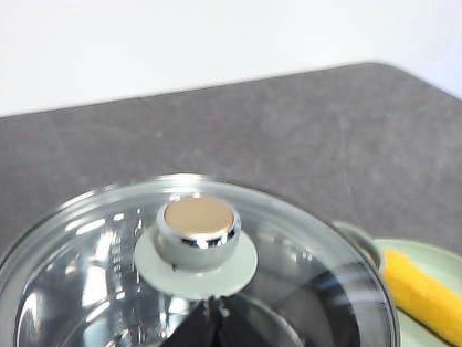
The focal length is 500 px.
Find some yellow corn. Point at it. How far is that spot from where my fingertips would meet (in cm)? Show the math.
Where the fingertips would meet: pixel (214, 313), depth ≈ 13.3 cm
Yellow corn: pixel (421, 296), depth ≈ 45.7 cm
Ahead = object depth - fingertip depth = 45.7 - 13.3 = 32.4 cm
Right of the fingertips ≈ 18.8 cm
Down from the fingertips ≈ 5.0 cm
Distance = sqrt(ahead^2 + right^2 + down^2) = sqrt(32.4^2 + 18.8^2 + 5.0^2) = 37.8 cm
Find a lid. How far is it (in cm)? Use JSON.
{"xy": [102, 280], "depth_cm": 36.3}
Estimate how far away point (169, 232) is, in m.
0.262
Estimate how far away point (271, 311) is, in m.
0.402
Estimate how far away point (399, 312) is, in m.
0.482
